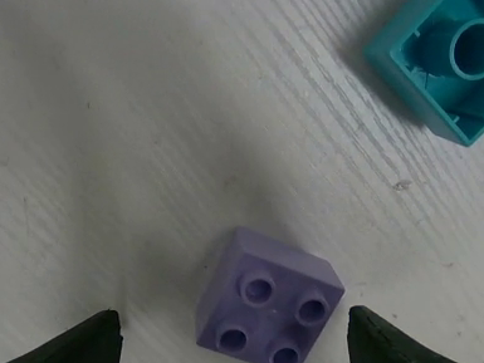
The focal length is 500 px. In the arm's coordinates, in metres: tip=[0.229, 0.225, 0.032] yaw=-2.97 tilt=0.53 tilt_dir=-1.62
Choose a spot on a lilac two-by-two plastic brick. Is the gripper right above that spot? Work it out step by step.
Lilac two-by-two plastic brick: at (269, 300)
Spot straight below the gripper: (233, 318)
Error right in the picture ≈ 0.007 m
Error up in the picture ≈ 0.014 m
Picture right, in the arm's axes = (cos(yaw), sin(yaw)) = (cos(-2.97), sin(-2.97)) = (-0.985, -0.171)
Picture up, in the arm's axes = (-sin(yaw), cos(yaw)) = (0.171, -0.985)
Move = error right * picture right + error up * picture up = 0.007 * (-0.985, -0.171) + 0.014 * (0.171, -0.985) = (-0.005, -0.015) m
Target = tip + move = (0.229, 0.225) + (-0.005, -0.015) = (0.224, 0.210) m
Distance to move = sqrt((-0.005)^2 + (-0.015)^2) = 0.016 m
Lined up (within 0.02 m)? 0.016 < 0.02, so yes
